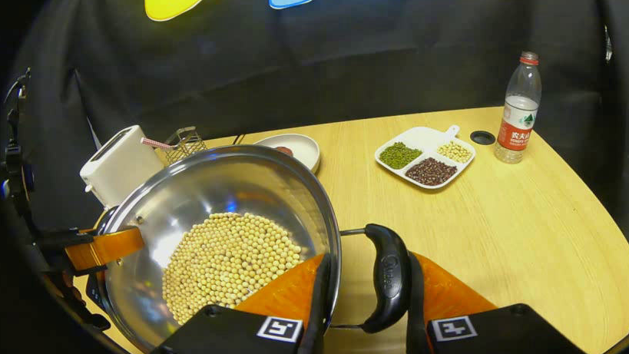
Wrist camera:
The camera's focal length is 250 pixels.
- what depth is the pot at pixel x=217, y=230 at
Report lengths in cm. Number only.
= 24.1
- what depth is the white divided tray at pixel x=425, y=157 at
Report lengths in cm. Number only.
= 41.0
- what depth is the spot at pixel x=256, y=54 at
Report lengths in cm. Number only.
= 53.9
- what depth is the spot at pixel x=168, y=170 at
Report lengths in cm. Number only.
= 25.1
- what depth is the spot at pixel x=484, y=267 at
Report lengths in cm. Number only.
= 23.3
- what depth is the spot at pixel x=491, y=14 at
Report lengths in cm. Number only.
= 35.1
